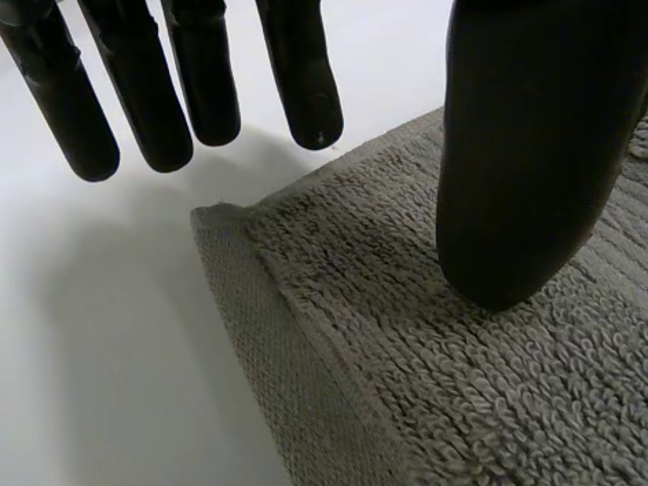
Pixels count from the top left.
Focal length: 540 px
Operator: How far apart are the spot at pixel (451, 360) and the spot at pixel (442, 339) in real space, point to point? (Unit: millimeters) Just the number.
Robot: 6
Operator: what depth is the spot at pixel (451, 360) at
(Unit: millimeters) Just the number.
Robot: 131
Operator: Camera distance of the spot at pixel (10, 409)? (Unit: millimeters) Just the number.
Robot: 182
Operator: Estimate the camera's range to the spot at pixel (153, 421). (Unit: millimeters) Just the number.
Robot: 170
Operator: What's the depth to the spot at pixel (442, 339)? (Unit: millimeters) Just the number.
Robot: 136
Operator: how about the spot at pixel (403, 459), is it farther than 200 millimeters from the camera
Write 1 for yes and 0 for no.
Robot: 0
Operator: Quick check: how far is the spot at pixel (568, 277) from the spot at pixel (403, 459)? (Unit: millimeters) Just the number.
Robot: 64
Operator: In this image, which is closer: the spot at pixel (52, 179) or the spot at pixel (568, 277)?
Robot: spot at pixel (568, 277)
